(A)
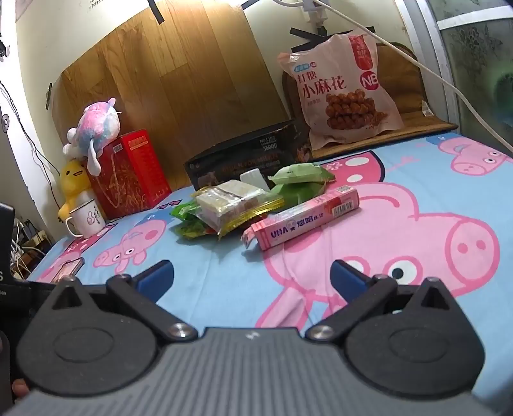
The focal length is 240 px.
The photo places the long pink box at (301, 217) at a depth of twenty-three centimetres.
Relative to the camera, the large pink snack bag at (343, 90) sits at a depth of forty-two centimetres.
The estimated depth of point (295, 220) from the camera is twenty-three centimetres.
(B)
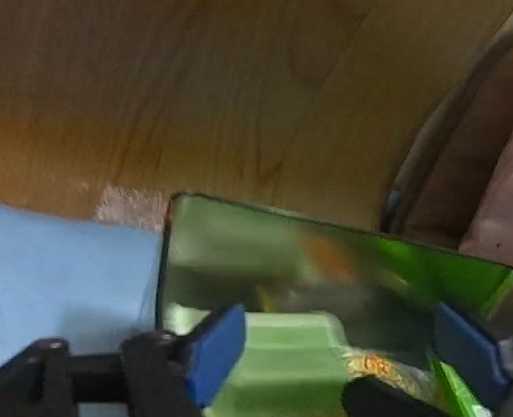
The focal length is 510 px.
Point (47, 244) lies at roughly twenty-seven centimetres from the camera.
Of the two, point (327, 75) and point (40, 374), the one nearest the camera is point (40, 374).
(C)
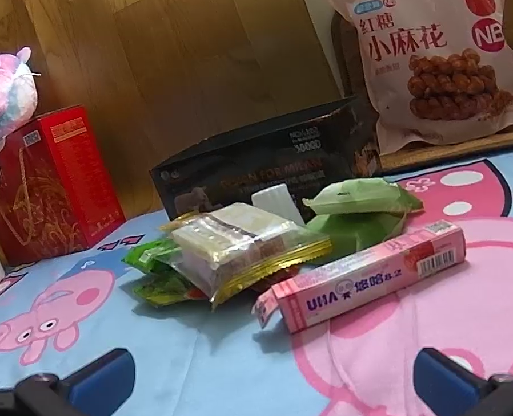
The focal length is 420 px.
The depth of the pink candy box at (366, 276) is twenty-two centimetres.
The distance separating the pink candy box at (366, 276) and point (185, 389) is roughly twelve centimetres.
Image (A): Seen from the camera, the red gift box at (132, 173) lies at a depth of fifty-three centimetres.
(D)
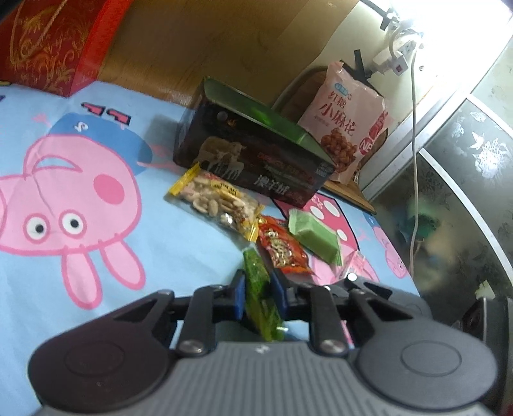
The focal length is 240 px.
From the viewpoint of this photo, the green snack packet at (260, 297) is fifteen centimetres away.
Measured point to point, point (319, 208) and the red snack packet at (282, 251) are nineteen centimetres apart.
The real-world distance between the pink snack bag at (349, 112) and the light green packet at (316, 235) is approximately thirty-two centimetres.
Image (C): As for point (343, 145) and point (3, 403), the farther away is point (343, 145).
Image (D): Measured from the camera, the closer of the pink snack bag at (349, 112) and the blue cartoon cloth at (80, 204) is the blue cartoon cloth.
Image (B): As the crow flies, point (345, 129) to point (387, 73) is five centimetres.
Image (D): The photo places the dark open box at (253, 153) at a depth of twenty-seven centimetres.
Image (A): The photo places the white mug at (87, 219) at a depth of fifty-two centimetres.
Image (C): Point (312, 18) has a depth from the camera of fifty-three centimetres.
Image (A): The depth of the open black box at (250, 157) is thirty-six centimetres.
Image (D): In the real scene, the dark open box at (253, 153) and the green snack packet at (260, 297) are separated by seventeen centimetres, point to point.
